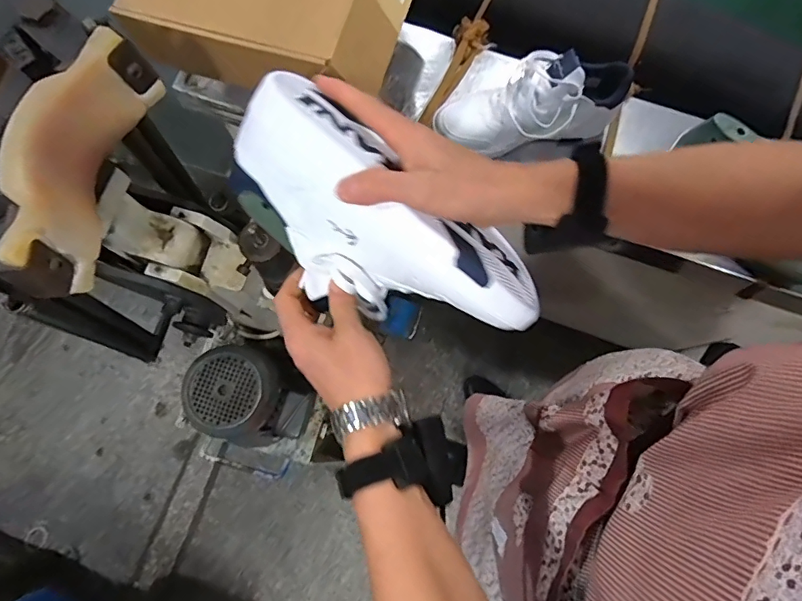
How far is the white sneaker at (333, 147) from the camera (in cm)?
41.4
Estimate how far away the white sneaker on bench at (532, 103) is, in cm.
66.1
